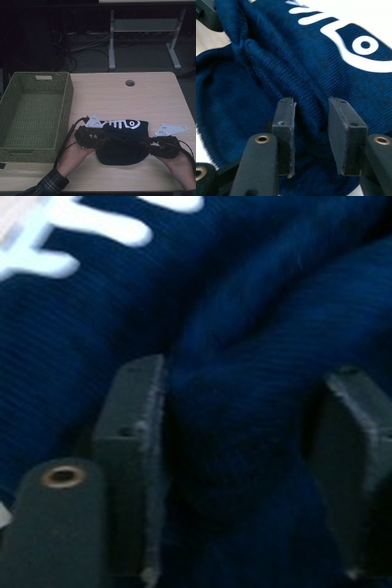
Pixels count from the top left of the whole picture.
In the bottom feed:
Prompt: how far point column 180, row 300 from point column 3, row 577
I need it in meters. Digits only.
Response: 0.095

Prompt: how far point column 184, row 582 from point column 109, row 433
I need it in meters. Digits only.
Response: 0.069

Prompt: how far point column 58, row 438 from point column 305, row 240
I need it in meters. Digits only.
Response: 0.074

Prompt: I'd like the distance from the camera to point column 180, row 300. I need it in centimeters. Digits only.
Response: 13.3

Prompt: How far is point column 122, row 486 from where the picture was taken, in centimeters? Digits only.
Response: 7.4

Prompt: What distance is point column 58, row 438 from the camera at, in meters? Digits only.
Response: 0.107

